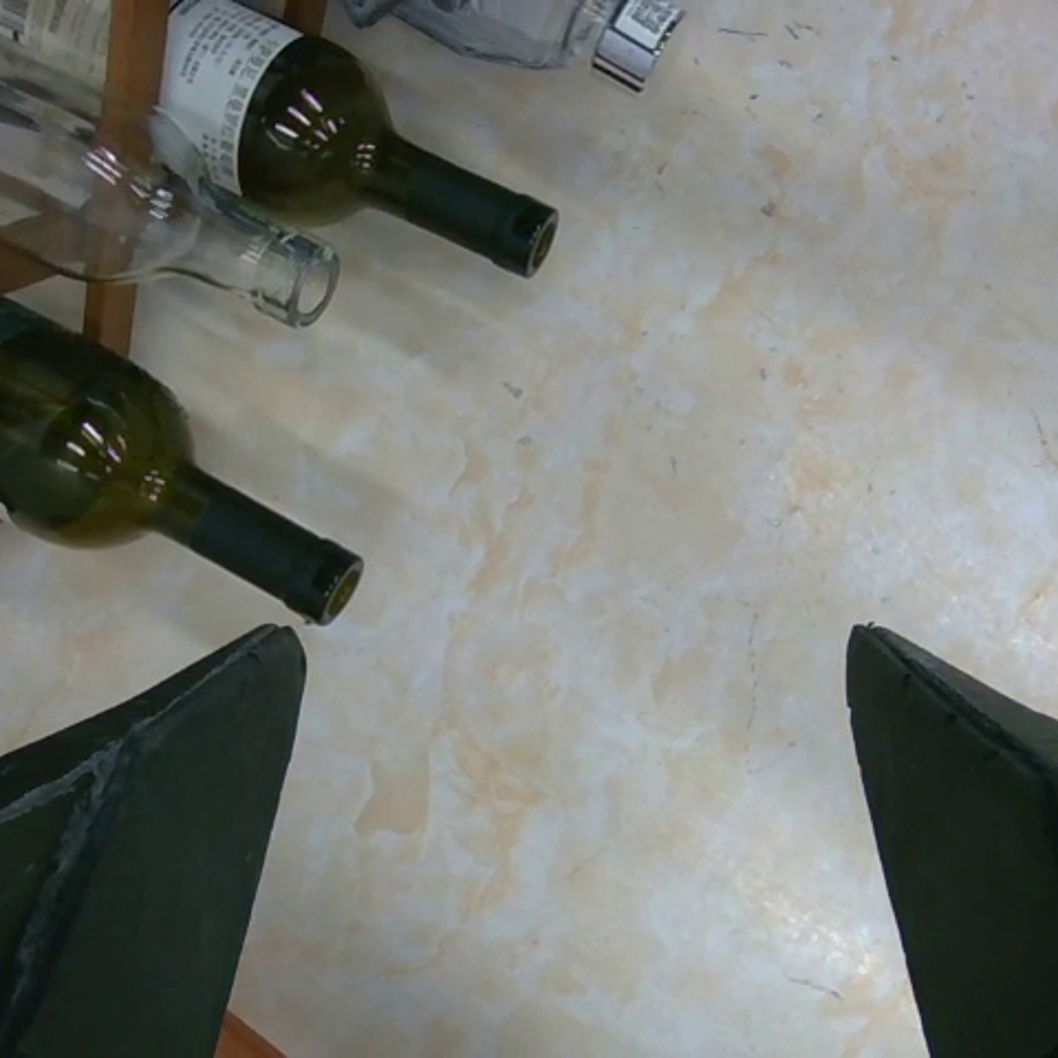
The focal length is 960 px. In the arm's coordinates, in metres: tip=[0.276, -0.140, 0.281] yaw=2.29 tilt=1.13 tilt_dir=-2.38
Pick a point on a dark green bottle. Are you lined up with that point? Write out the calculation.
Dark green bottle: at (60, 439)
Spot straight below the gripper: (613, 736)
Gap right in the image ≈ -0.191 m
Gap up in the image ≈ 0.096 m
Image right, in the arm's axes = (cos(yaw), sin(yaw)) = (cos(2.29), sin(2.29)) = (-0.659, 0.752)
Image up, in the arm's axes = (-sin(yaw), cos(yaw)) = (-0.752, -0.659)
Move = gap right × image right + gap up × image up = -0.191 × (-0.659, 0.752) + 0.096 × (-0.752, -0.659) = (0.054, -0.207) m
Goal = tip + move = (0.276, -0.140) + (0.054, -0.207) = (0.330, -0.347) m
Distance to move = √(0.054² + (-0.207)²) = 0.214 m
Lined up (within 0.02 m)? 0.214 ≥ 0.02, so no
